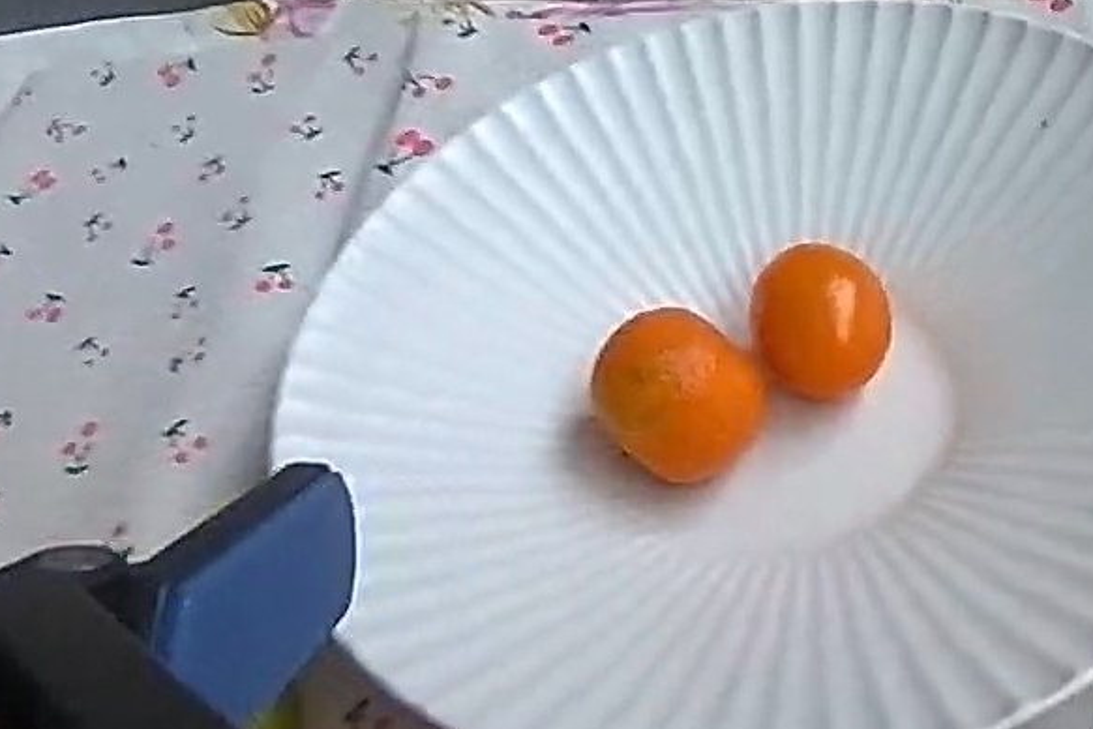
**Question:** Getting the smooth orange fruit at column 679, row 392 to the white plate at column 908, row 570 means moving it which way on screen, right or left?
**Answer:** right

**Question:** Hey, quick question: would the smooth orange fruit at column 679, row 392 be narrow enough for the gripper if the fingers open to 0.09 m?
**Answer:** yes

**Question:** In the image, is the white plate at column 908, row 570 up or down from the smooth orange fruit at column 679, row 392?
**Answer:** down

